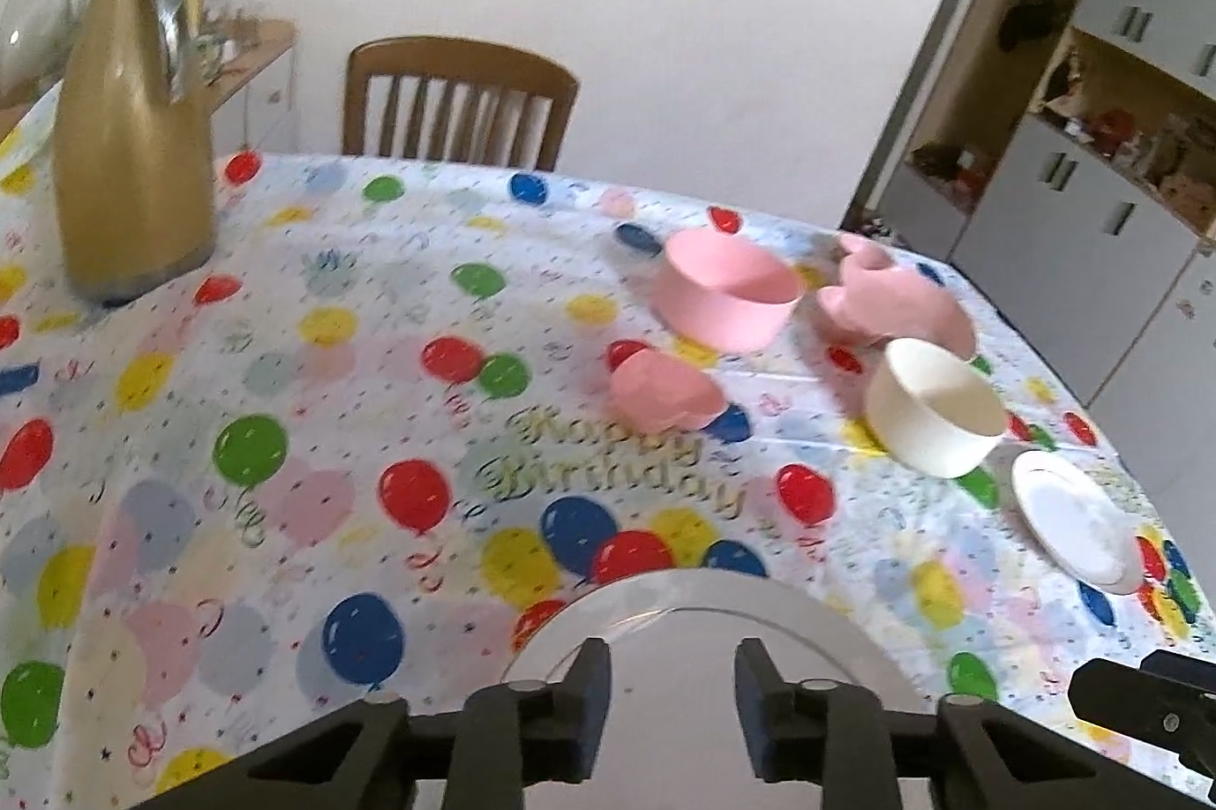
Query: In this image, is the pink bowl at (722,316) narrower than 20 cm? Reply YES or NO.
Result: YES
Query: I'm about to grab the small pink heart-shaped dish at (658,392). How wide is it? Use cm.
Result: 6.6 cm
